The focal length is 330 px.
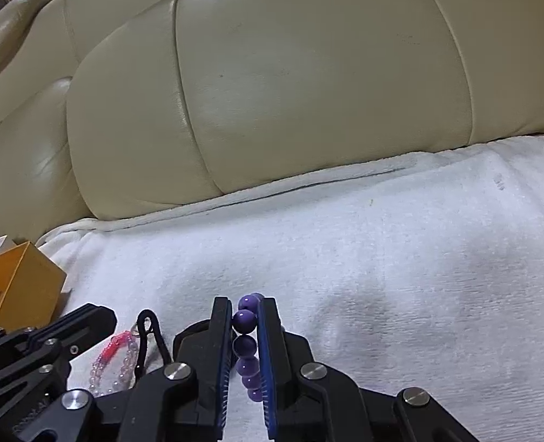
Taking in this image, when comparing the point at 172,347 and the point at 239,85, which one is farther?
the point at 239,85

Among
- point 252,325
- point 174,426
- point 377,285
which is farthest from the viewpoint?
point 377,285

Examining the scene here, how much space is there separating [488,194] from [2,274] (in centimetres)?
55.2

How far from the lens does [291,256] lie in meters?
0.254

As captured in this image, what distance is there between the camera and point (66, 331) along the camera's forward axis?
0.482 ft

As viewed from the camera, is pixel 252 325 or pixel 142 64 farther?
pixel 142 64

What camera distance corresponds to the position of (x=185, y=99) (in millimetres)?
315

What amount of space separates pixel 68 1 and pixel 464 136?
0.672 meters

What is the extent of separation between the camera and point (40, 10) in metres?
0.462

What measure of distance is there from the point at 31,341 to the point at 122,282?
162 millimetres

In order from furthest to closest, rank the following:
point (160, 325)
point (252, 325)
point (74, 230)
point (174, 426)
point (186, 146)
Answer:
point (74, 230) → point (186, 146) → point (160, 325) → point (252, 325) → point (174, 426)

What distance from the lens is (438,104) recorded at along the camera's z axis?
0.884 ft

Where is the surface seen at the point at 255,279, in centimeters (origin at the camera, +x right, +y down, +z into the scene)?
(-1.2, 4.4, 24.8)

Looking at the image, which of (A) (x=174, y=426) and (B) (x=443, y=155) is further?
(B) (x=443, y=155)

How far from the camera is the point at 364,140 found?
29.4 centimetres

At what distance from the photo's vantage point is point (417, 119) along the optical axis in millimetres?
279

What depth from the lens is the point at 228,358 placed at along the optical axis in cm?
8.9

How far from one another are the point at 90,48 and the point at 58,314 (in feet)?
1.451

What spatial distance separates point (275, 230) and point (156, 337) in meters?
0.130

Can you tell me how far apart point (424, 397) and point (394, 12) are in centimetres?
31.6

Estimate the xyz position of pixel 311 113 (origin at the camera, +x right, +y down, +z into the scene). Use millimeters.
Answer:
(37, -98, 293)

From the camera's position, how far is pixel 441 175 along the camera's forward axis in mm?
259

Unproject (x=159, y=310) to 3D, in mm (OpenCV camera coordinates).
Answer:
(-91, 74, 253)
